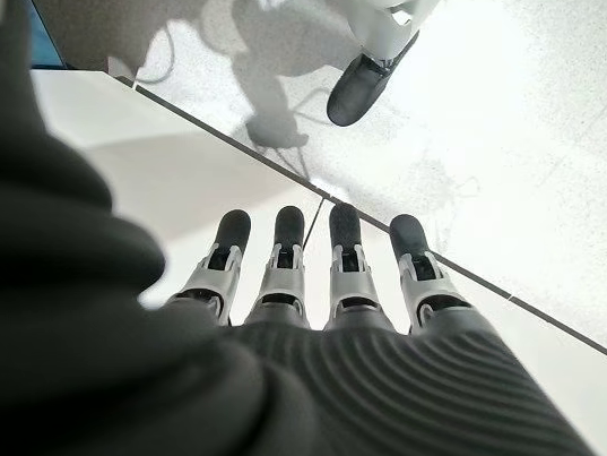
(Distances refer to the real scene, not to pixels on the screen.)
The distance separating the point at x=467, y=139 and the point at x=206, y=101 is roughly 43.2 centimeters.
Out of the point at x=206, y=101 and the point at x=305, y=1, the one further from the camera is the point at x=206, y=101.
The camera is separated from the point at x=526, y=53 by 47.3 centimeters.
